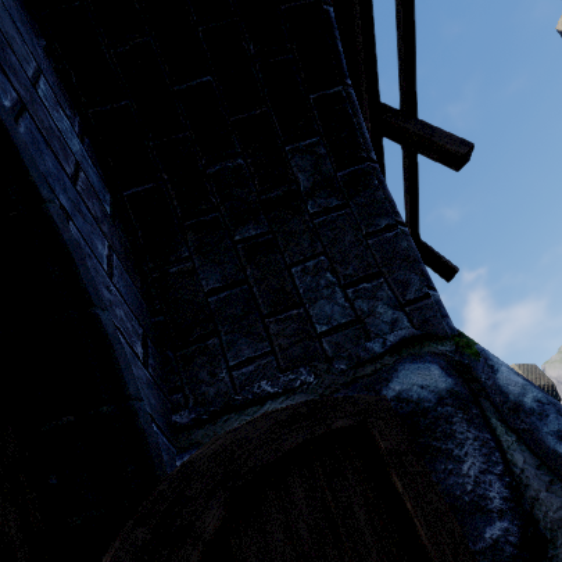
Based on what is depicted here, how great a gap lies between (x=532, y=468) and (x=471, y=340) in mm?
524

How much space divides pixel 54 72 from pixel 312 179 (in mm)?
998

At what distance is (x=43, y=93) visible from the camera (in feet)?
5.13

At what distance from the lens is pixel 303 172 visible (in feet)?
6.34

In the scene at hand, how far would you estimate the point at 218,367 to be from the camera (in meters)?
1.62

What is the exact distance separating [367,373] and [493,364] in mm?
427

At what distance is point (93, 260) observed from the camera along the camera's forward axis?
1.39 meters

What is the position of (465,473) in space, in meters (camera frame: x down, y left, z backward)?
(0.53, -0.51, -1.12)

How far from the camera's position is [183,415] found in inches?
60.0

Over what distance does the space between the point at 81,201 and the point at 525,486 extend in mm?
1535

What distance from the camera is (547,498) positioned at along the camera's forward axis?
1.01 metres

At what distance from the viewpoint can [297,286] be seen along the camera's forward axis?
1773 millimetres

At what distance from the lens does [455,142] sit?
328 cm

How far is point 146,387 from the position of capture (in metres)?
1.39

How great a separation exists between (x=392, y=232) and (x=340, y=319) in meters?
0.46

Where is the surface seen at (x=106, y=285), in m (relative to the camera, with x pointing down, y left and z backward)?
(0.02, 0.51, -1.41)

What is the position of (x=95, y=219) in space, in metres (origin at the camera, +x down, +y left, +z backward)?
(-0.19, 0.59, -1.56)

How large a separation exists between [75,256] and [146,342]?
0.76 metres
